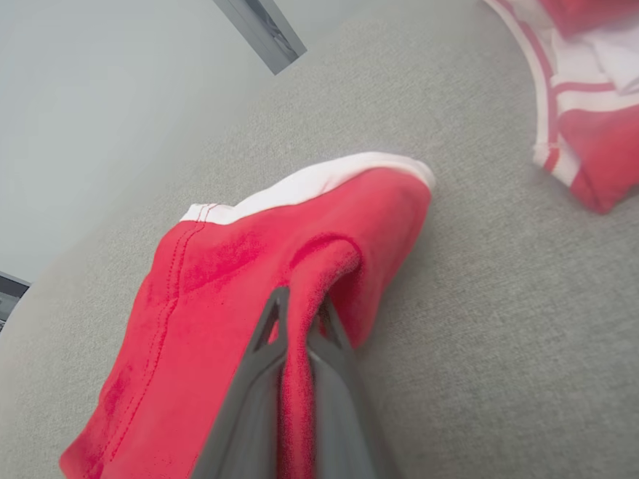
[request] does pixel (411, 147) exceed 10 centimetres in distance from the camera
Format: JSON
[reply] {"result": true}
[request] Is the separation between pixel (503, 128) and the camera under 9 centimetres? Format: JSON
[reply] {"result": false}
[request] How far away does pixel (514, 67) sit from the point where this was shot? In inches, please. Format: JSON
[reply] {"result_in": 6.8}
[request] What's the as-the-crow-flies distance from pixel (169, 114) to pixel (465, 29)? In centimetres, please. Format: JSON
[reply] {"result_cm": 57.6}
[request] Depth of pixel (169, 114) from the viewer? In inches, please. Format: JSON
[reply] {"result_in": 25.3}
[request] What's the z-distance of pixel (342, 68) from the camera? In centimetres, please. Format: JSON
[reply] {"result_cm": 27.2}
